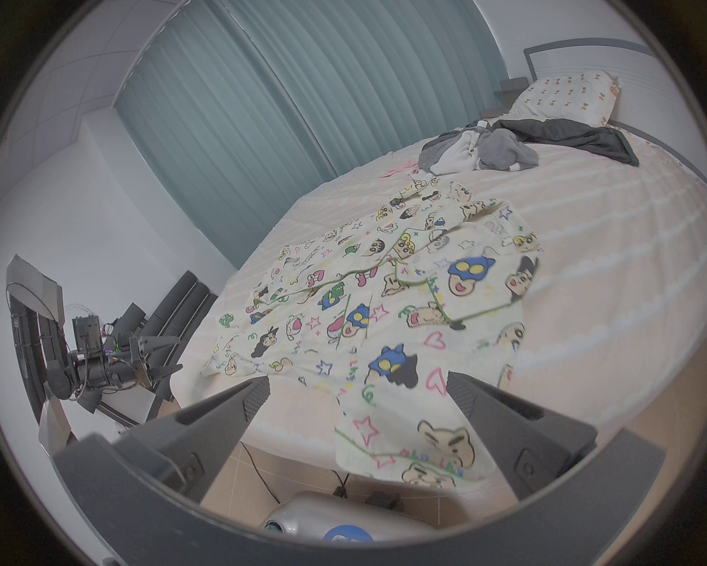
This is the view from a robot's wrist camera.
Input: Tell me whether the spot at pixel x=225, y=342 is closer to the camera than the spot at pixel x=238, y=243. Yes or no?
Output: yes
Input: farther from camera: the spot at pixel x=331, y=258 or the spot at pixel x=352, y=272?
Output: spot at pixel x=331, y=258
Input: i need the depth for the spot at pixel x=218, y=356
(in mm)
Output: 348
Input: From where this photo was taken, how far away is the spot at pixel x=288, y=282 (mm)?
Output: 430
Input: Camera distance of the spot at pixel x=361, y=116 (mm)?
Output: 1146
